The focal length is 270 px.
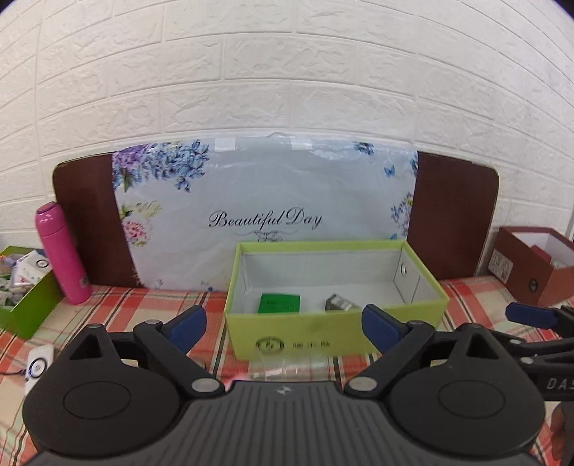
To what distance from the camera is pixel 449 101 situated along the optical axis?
13.52 inches

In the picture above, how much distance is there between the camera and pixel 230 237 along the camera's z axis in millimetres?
418

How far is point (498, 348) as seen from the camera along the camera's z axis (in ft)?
0.21

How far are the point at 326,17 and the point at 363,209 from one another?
313 millimetres

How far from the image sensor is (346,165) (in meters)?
0.37

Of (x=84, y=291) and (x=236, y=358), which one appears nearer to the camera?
(x=236, y=358)

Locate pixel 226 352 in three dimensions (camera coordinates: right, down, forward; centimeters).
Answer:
(-7.7, 14.8, 33.4)

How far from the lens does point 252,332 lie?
29.3 centimetres

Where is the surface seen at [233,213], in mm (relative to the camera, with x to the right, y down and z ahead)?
(-75, -45, 398)

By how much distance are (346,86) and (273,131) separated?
0.13 metres

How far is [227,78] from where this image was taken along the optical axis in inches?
12.91

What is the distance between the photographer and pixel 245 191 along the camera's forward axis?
1.259ft

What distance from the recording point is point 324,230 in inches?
16.42

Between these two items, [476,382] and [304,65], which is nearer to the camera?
[476,382]

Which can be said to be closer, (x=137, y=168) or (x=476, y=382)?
(x=476, y=382)

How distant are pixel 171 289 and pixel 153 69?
1.269 feet

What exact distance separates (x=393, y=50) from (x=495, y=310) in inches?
19.13

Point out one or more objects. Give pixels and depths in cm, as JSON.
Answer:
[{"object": "pink bottle", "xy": [62, 253], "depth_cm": 35.4}, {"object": "lime carton", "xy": [334, 339], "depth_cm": 30.6}, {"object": "plaid cloth", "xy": [151, 305], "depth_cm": 41.1}, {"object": "small barcode pack", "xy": [341, 303], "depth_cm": 38.8}]
